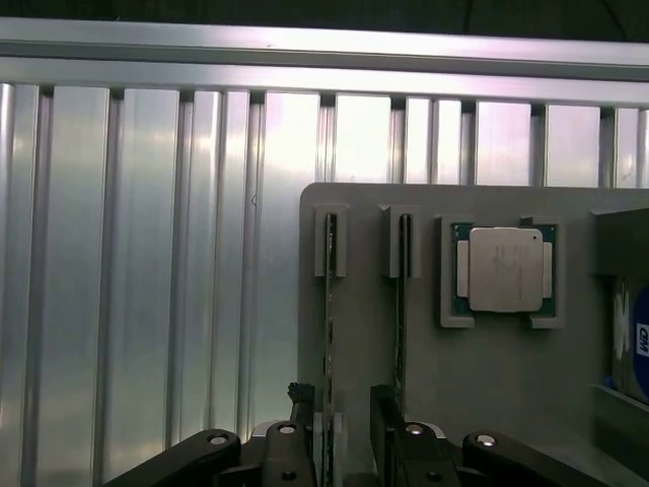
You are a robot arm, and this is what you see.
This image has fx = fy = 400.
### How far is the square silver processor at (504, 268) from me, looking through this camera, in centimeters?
About 20.2 cm

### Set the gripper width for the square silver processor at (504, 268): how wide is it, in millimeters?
About 38 mm

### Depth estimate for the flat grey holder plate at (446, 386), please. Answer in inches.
About 8.4 in

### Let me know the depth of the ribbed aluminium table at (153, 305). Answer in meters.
About 0.222 m

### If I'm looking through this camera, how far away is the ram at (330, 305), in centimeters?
About 20.1 cm

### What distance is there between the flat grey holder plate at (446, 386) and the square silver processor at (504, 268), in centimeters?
About 7.0 cm

